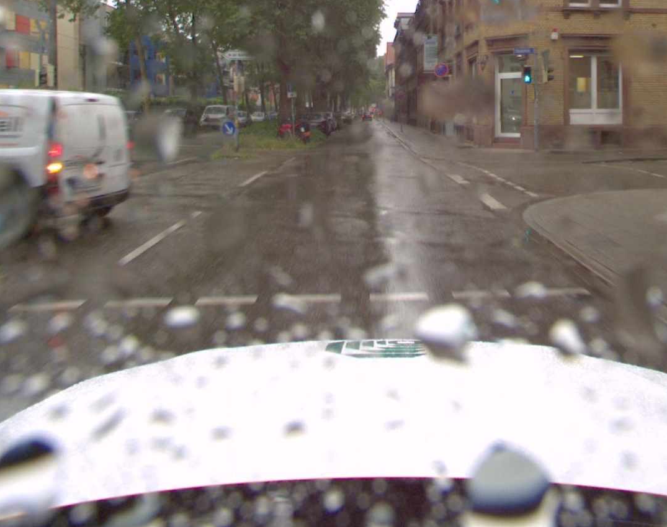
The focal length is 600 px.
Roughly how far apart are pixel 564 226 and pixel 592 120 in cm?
1463

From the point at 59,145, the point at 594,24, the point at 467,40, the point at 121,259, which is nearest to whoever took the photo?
the point at 59,145

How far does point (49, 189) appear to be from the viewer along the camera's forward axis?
23.8ft

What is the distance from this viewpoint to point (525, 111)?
65.8 ft

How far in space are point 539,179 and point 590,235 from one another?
5.86 metres

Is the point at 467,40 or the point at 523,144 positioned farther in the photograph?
the point at 467,40

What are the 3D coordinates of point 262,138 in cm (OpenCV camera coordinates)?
(-325, -558, 2711)

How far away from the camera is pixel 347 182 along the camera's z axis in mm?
12295

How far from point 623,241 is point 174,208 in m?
6.14

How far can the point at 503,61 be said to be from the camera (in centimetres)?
2523

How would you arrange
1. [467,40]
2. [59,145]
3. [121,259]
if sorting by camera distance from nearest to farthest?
[59,145]
[121,259]
[467,40]

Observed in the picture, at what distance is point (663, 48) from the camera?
19.4 metres

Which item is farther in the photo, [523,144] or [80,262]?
[523,144]

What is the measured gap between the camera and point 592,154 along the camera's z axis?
1929 cm

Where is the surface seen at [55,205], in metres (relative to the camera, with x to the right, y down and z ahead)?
(-3.27, -0.71, 7.36)

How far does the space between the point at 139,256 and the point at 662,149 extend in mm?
17765

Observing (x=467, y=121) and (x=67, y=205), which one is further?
(x=467, y=121)

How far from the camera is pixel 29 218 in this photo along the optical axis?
731 centimetres

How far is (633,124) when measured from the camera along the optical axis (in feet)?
65.6

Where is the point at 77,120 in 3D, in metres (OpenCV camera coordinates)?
(-3.09, -1.71, 7.24)

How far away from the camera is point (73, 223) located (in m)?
7.63

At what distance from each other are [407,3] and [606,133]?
1380 cm

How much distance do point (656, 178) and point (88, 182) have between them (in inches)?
427
